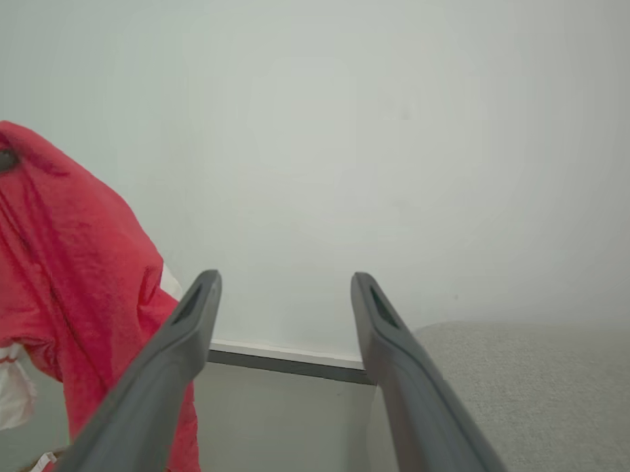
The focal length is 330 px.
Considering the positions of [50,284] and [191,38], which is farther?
[191,38]

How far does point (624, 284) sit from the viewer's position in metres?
0.643

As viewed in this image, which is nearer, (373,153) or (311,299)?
(373,153)

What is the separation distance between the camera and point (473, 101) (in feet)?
1.888

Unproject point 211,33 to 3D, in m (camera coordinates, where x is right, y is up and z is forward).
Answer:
(-0.183, 0.355, 0.583)

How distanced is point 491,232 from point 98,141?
807mm

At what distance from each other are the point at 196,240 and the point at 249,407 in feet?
1.280

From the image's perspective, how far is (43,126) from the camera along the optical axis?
66.4 cm

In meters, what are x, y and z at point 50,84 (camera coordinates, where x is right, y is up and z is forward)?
(-0.540, 0.311, 0.638)

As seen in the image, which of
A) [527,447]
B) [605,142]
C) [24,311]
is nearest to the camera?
[24,311]

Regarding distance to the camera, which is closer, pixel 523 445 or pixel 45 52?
pixel 523 445

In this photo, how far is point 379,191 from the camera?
25.20 inches

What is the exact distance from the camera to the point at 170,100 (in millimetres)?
627

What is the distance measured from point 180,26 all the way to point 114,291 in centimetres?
57.5

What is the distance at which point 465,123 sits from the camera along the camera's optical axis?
1.926 feet

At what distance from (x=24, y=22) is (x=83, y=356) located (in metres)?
0.767

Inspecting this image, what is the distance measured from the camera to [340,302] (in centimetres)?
72.5

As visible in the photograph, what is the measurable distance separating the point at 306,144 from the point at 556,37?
420 mm

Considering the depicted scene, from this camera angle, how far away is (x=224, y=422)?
653 millimetres

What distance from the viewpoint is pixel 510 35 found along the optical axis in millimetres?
539

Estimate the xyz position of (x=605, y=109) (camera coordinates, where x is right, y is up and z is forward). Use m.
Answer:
(0.463, 0.202, 0.554)

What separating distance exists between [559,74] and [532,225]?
249 millimetres

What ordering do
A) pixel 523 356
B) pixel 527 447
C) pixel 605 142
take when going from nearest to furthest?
pixel 527 447, pixel 523 356, pixel 605 142
